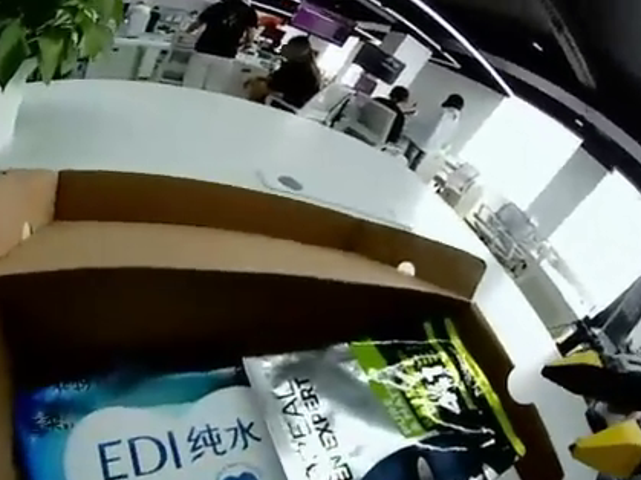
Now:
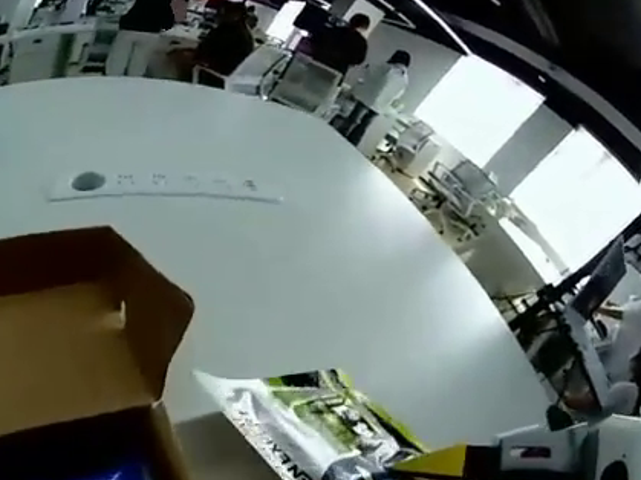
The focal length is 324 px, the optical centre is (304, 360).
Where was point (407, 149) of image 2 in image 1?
[454, 190]
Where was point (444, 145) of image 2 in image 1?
[488, 188]
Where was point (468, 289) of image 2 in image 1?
[525, 310]
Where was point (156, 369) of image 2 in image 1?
[464, 289]
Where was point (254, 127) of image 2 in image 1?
[369, 166]
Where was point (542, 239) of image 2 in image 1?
[577, 281]
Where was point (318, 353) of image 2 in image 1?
hidden
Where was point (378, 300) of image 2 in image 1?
[482, 306]
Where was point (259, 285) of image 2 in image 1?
hidden
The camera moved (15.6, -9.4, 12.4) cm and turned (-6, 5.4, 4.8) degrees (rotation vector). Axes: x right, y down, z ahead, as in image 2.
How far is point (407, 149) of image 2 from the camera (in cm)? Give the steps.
Match in image 1: (454, 190)
Lens distortion: too large to triangulate
Depth ≈ 356.6 cm
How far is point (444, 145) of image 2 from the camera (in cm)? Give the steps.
Match in image 1: (488, 188)
Lens distortion: too large to triangulate
Depth ≈ 362.0 cm
